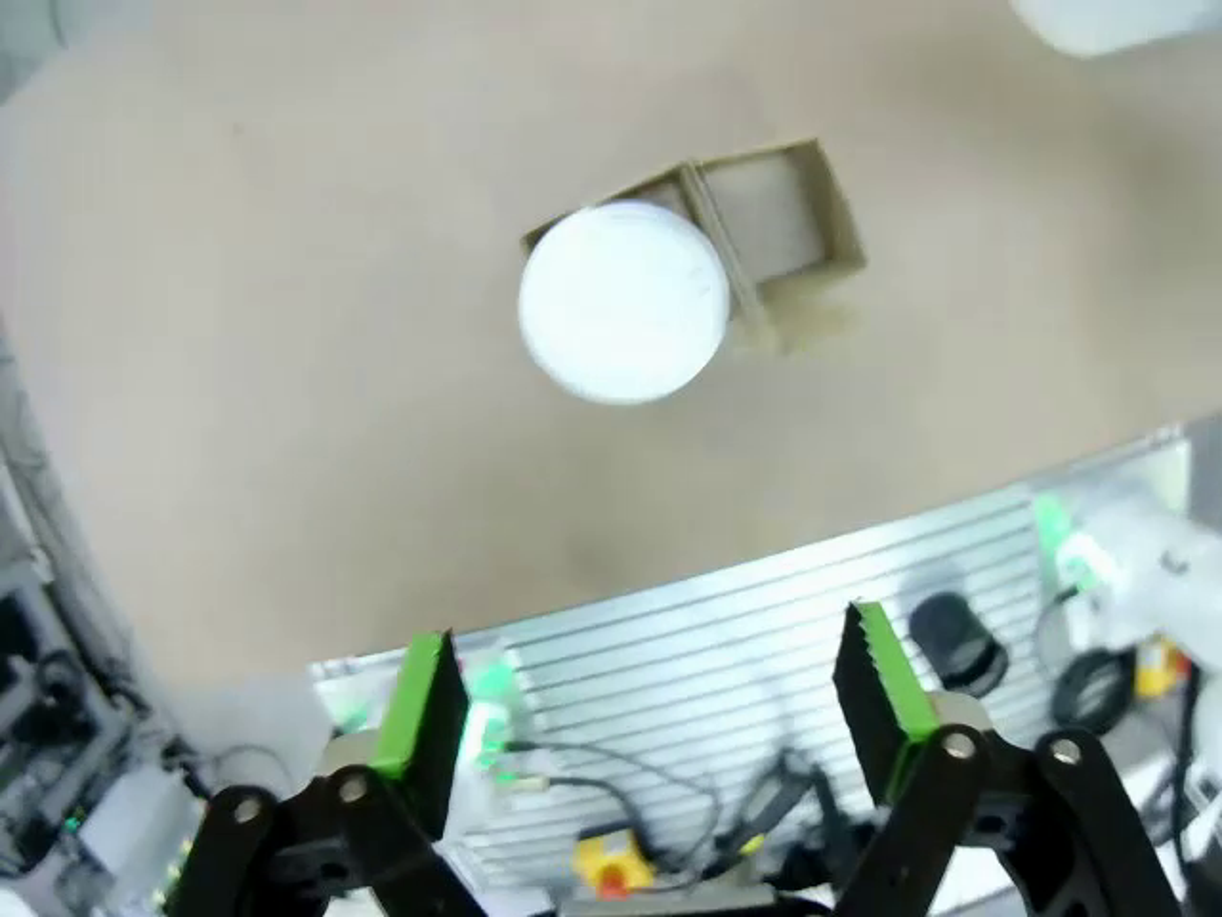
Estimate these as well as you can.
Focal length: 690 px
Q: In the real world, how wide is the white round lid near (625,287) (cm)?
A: 9.1
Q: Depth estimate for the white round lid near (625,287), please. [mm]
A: 289
